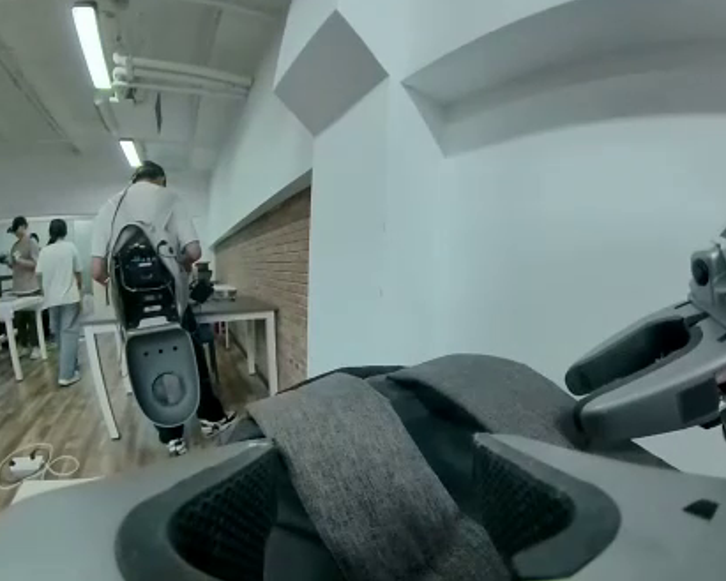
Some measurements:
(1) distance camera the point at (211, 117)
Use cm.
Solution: 329 centimeters
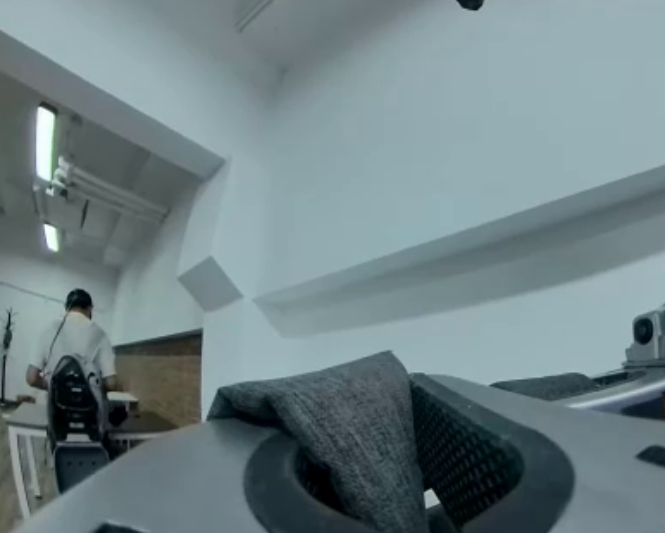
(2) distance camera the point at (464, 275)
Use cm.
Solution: 66 centimeters
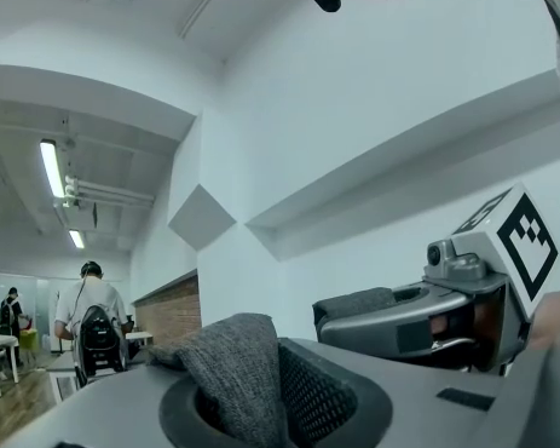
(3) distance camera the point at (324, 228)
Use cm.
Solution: 65 centimeters
